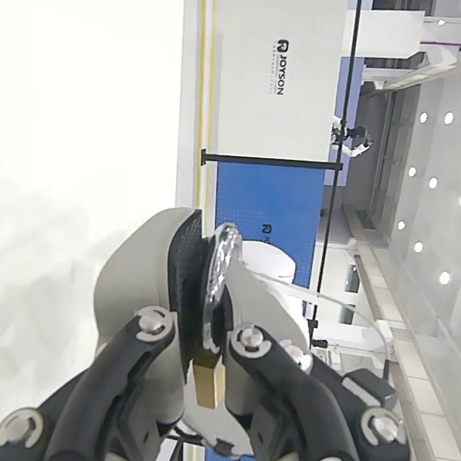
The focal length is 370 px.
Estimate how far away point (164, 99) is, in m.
0.547
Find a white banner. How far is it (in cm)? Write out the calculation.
Location: (278, 22)
Edges: (218, 62), (339, 64)
Apparent size = √((339 - 218)² + (64 - 62)²) = 121 px
True size ≈ 101.6 cm
Distance = focal length · true size / apparent size = 370 · 101.6 / 121 = 310.7 cm
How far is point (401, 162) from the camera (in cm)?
657.9
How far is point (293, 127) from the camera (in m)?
3.236
